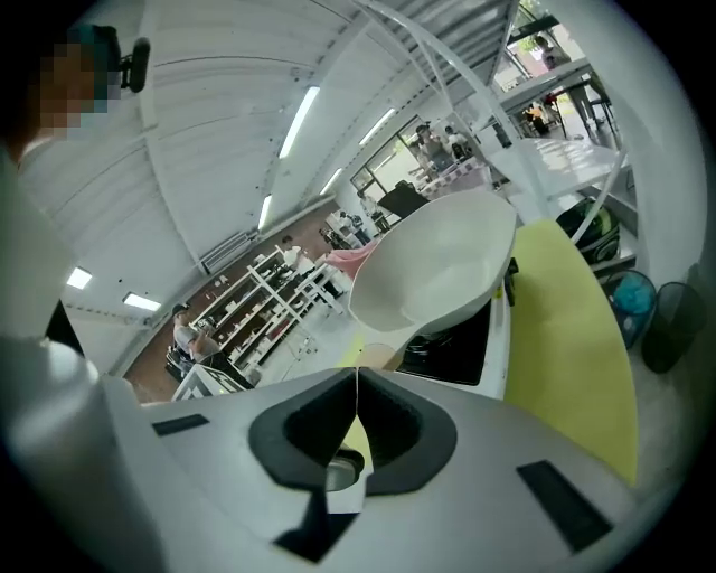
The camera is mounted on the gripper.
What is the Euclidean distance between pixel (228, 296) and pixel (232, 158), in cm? 309.1 cm
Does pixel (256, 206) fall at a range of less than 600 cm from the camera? yes
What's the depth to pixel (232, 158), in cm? 174.7 cm
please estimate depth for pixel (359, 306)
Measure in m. 0.310 m
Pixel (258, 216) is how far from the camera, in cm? 391.2 cm
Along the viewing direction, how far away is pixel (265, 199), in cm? 292.0 cm
